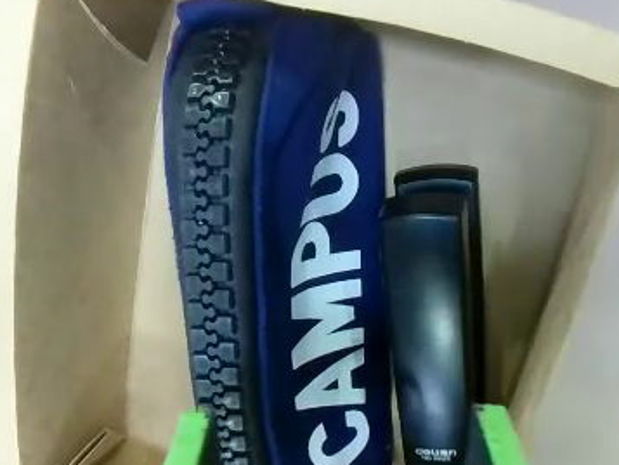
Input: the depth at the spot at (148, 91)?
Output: That's 26.2 centimeters.
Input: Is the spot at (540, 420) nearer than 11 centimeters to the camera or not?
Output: no
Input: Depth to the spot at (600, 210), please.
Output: That's 16.0 centimeters.
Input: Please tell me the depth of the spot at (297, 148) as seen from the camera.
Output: Its depth is about 18.7 centimeters.
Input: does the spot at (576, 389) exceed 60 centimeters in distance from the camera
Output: no
